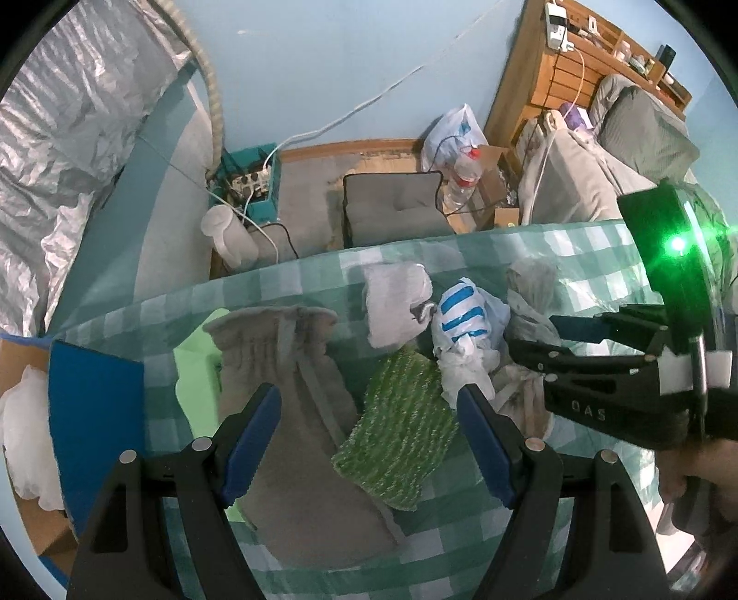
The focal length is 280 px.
* **line length the light green sheet at (x=199, y=369) to the surface at (x=542, y=98):** 117.7 centimetres
* **depth of the grey cushion at (x=392, y=208):** 77.4 centimetres
* **lens-to-blue-striped white bag at (x=461, y=323) distance:** 17.2 centimetres
* **3D dist the green-checked cover at (x=295, y=286) to the green knit cloth at (x=401, y=429):** 13.7 centimetres
* **relative depth the surface at (x=542, y=98) wrt the green-checked cover at (x=295, y=286):** 41.2 centimetres
